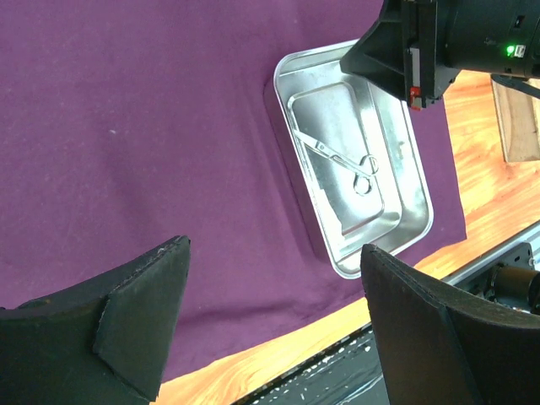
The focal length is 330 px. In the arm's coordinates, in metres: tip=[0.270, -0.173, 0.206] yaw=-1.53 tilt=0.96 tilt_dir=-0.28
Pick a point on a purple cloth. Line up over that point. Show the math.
Purple cloth: pixel (139, 141)
Going straight down, the gripper lands at: (194, 225)
Gap right in the picture ≈ -0.053 m
Gap up in the picture ≈ 0.076 m
Picture right, in the arm's axes = (cos(yaw), sin(yaw)) = (cos(-1.53), sin(-1.53)) = (0.041, -0.999)
Picture up, in the arm's axes = (-sin(yaw), cos(yaw)) = (0.999, 0.041)
Move = gap right × picture right + gap up × picture up = -0.053 × (0.041, -0.999) + 0.076 × (0.999, 0.041) = (0.074, 0.056) m
Goal = tip + move = (0.270, -0.173) + (0.074, 0.056) = (0.344, -0.117) m
Length of the move = √(0.074² + 0.056²) = 0.093 m
Already lined up (within 0.02 m)? 0.093 ≥ 0.02, so no
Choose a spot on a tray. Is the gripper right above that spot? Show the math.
Tray: pixel (355, 120)
Going straight down, the gripper lands at: (194, 225)
Gap right in the picture ≈ 0.190 m
Gap up in the picture ≈ 0.129 m
Picture right, in the arm's axes = (cos(yaw), sin(yaw)) = (cos(-1.53), sin(-1.53)) = (0.041, -0.999)
Picture up, in the arm's axes = (-sin(yaw), cos(yaw)) = (0.999, 0.041)
Move = gap right × picture right + gap up × picture up = 0.190 × (0.041, -0.999) + 0.129 × (0.999, 0.041) = (0.137, -0.185) m
Goal = tip + move = (0.270, -0.173) + (0.137, -0.185) = (0.407, -0.358) m
Length of the move = √(0.137² + (-0.185)²) = 0.230 m
Lined up (within 0.02 m)? 0.230 ≥ 0.02, so no
